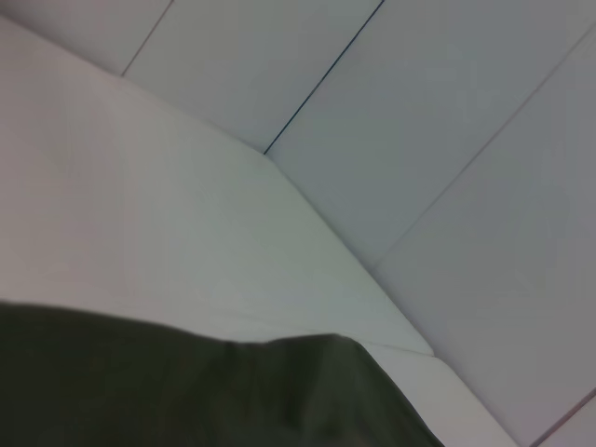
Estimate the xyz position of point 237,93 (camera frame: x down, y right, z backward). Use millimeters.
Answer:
(-258, -103, -1096)

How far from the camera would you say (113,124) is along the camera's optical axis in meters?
0.738

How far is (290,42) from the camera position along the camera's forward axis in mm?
1087

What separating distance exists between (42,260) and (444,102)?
80.7 cm

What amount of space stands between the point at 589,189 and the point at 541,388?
0.301 meters

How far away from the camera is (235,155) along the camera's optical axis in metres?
1.047

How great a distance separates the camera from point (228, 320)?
20.50 inches

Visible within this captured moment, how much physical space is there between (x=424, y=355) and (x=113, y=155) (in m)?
0.535

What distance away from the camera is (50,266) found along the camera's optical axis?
0.407 metres

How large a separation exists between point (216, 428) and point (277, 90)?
864mm

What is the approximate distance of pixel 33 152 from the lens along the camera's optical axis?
531 mm

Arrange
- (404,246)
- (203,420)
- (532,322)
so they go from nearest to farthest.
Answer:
1. (203,420)
2. (532,322)
3. (404,246)

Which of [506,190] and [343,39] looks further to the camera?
[343,39]

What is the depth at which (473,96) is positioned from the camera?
39.20 inches

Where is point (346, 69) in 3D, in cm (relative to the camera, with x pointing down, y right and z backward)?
(-32.5, 11.4, -117.1)

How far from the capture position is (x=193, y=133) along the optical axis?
972 millimetres

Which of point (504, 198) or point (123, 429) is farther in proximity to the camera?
point (504, 198)

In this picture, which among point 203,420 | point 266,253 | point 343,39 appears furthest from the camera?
point 343,39

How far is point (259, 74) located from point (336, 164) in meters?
0.231

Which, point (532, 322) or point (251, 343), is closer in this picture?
point (251, 343)

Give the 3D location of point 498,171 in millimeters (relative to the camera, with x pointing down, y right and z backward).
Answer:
(-91, 341, -940)

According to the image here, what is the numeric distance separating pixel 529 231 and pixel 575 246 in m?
0.069

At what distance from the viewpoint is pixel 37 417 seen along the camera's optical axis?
29.4 centimetres
